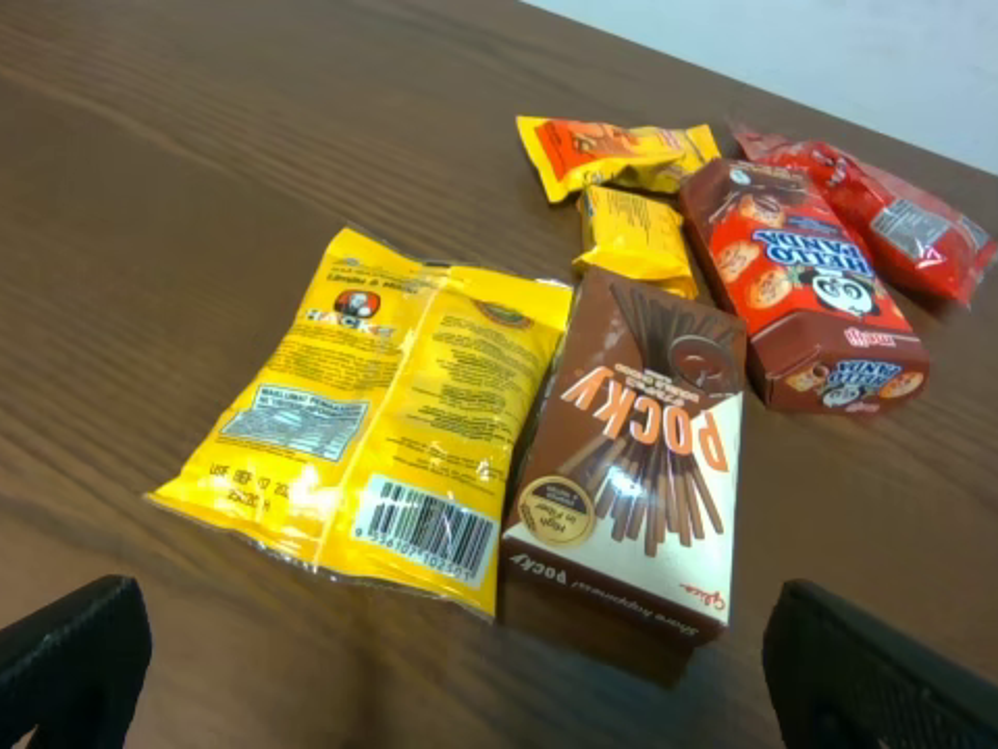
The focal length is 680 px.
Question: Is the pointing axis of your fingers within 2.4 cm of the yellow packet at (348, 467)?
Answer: no

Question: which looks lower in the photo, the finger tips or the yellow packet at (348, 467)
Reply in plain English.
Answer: The finger tips are lower in the photo.

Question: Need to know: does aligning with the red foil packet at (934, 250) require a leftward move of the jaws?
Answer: no

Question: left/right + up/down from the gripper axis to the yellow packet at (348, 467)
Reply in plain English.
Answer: To line the gripper up with the yellow packet at (348, 467) in its own frame, it should move 1 in to the left and 2 in down.

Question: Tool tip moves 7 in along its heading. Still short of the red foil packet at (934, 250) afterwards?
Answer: yes

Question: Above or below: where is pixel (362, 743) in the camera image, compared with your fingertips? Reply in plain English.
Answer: In the camera image, pixel (362, 743) is below the fingertips.

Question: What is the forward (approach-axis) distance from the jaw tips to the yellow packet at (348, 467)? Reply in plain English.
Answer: The remaining forward travel before the fingers are even with the yellow packet at (348, 467) is 4 in.

